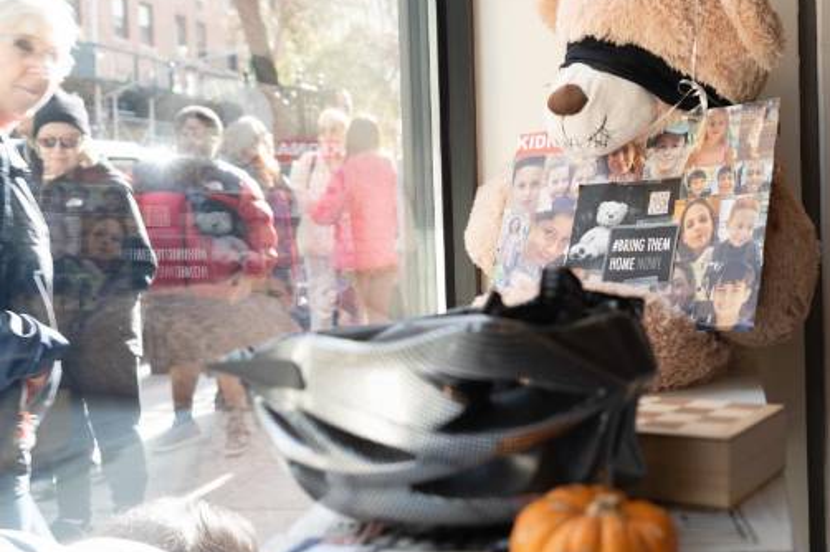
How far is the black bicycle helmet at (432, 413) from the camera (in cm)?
75.0
